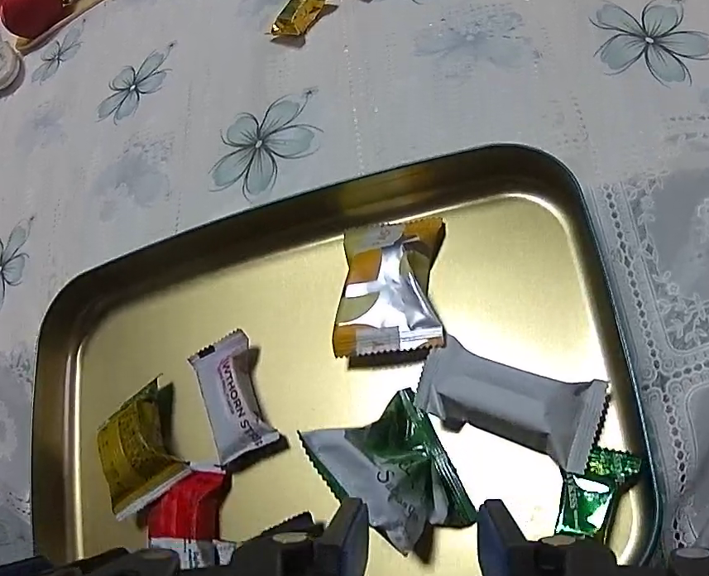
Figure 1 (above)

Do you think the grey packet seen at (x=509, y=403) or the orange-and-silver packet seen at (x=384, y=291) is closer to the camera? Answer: the grey packet
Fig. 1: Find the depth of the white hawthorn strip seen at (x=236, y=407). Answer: 29.0 centimetres from the camera.
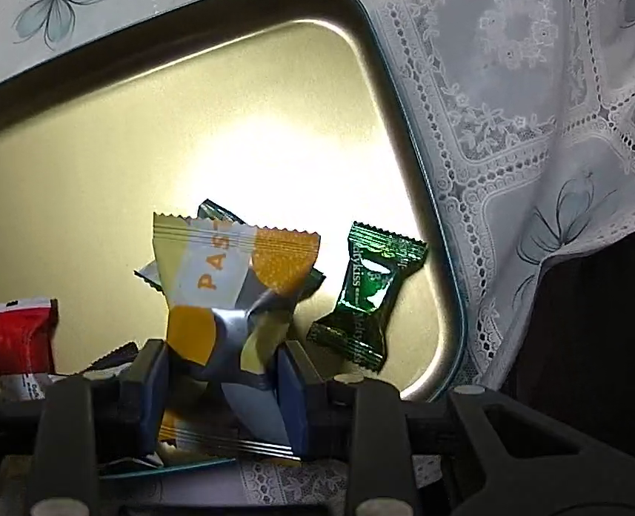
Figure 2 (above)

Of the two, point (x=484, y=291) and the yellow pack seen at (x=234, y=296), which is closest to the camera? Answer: That's the yellow pack seen at (x=234, y=296).
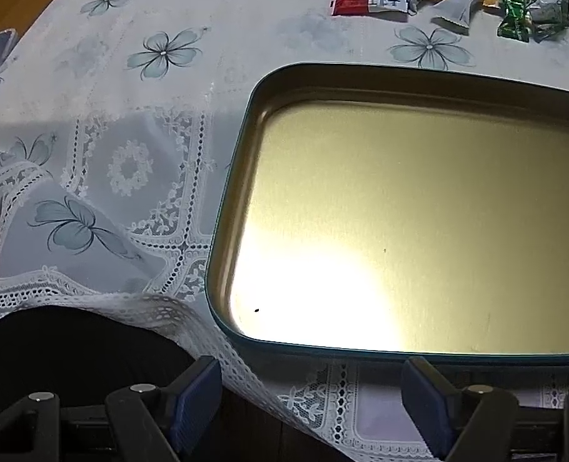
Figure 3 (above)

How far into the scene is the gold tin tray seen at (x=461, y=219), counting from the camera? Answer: 28.8 centimetres.
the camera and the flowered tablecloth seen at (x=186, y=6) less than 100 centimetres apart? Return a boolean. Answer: true
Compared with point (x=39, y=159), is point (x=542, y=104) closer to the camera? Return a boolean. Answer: true
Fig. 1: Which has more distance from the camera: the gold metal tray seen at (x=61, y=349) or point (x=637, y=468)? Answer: the gold metal tray seen at (x=61, y=349)
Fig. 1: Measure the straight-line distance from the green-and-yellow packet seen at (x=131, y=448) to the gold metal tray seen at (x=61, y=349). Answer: Roughly 10.3 centimetres in a straight line.
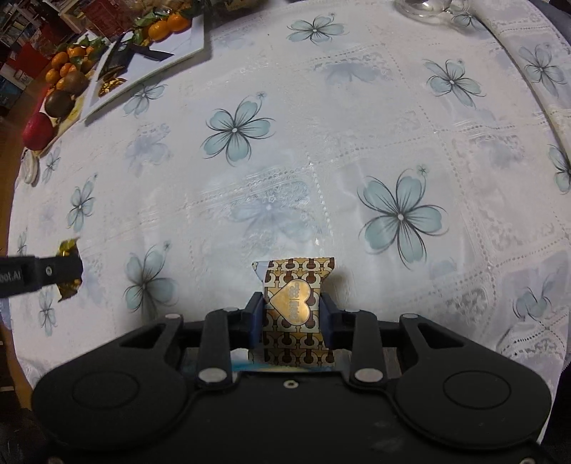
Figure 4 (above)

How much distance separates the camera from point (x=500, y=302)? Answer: Somewhere near 16.6 centimetres.
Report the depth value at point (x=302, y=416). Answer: It's 4.5 centimetres away.
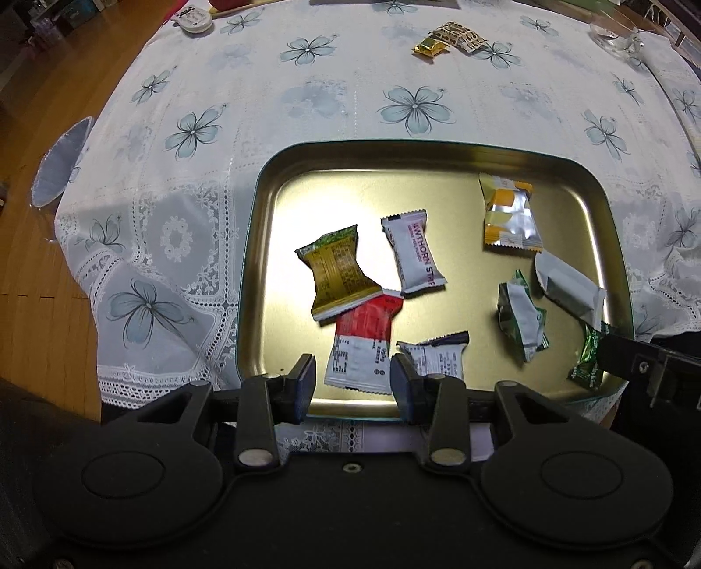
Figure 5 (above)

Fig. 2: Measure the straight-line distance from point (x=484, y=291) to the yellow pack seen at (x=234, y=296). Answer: approx 15.2 centimetres
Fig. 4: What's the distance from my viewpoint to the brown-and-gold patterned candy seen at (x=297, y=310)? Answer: I'd estimate 13.5 centimetres.
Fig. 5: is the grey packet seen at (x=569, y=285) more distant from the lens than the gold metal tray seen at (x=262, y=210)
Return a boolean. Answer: false
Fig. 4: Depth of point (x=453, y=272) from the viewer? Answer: It's about 19.3 centimetres away.
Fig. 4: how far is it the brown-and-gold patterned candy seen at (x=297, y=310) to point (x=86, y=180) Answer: approx 35.9 centimetres
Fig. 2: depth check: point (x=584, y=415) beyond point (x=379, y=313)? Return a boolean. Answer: false
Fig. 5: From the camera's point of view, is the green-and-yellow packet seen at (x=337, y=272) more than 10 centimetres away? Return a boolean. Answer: true
